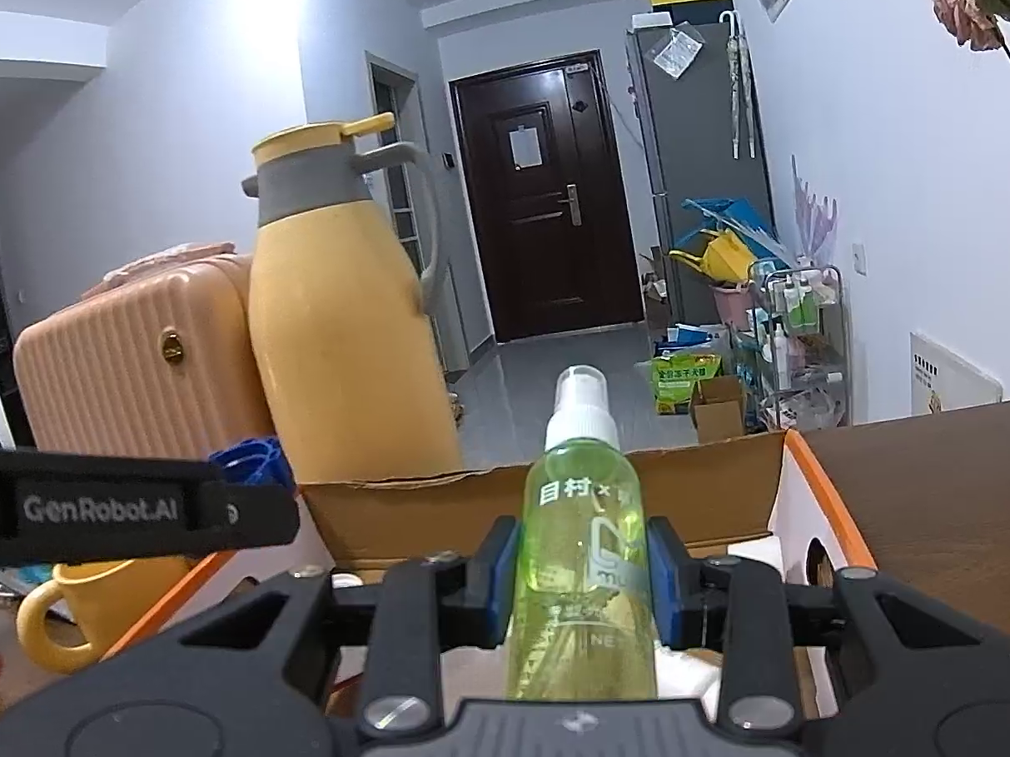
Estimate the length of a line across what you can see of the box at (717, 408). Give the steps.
Real size ≈ 19.2 cm
Edges: (690, 414), (745, 403)
Size in the image = √((745 − 690)² + (414 − 403)²) = 56 px
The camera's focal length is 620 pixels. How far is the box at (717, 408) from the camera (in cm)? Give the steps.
Depth = focal length × real size / size in the image = 620 × 19.2 / 56 = 212.6 cm
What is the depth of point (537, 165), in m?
4.463
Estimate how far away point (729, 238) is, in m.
2.496
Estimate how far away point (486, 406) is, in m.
3.475
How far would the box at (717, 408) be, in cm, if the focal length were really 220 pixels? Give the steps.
Depth = focal length × real size / size in the image = 220 × 19.2 / 56 = 75.4 cm
